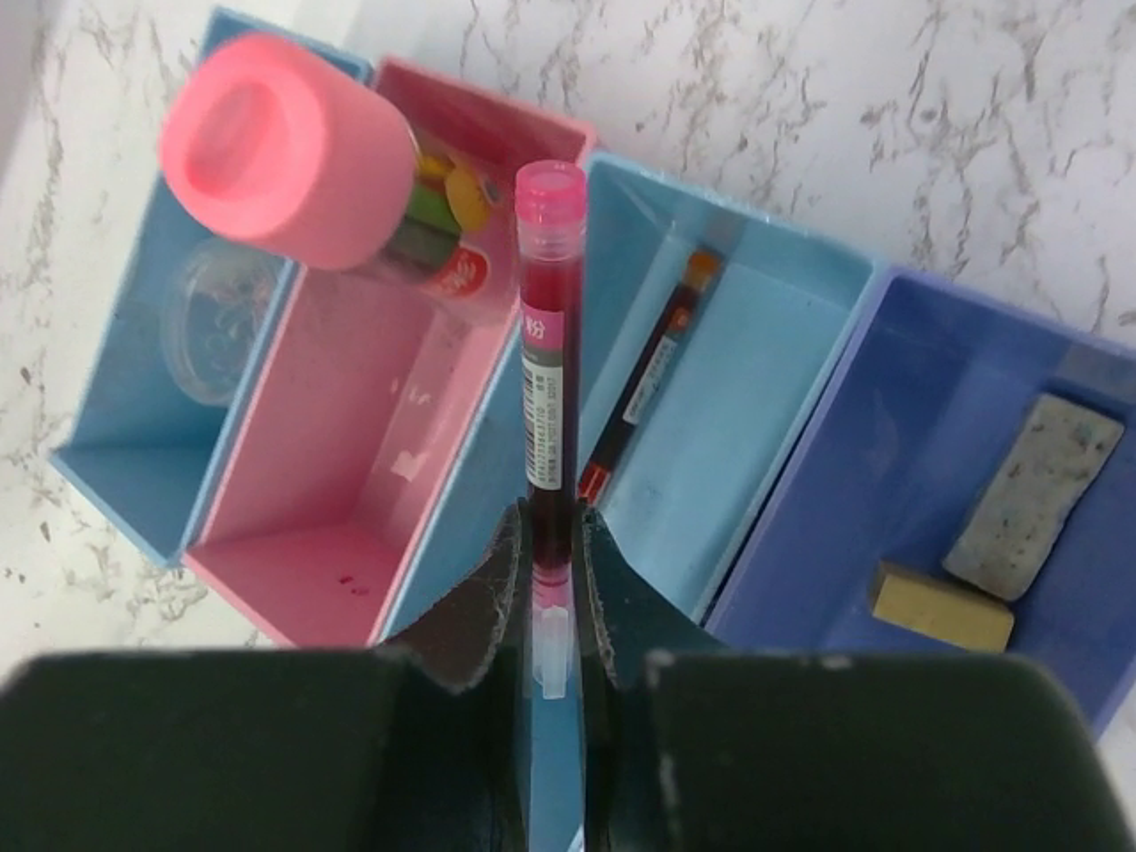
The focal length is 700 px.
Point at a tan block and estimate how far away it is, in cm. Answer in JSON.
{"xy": [943, 607], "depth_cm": 18.1}
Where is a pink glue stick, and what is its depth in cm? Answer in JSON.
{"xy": [291, 171], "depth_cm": 13.3}
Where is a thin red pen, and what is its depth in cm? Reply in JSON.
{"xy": [545, 339], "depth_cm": 10.5}
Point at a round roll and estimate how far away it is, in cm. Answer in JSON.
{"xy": [222, 322], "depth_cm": 24.5}
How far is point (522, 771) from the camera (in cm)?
10.9
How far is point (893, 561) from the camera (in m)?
0.205
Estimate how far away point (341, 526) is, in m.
0.280
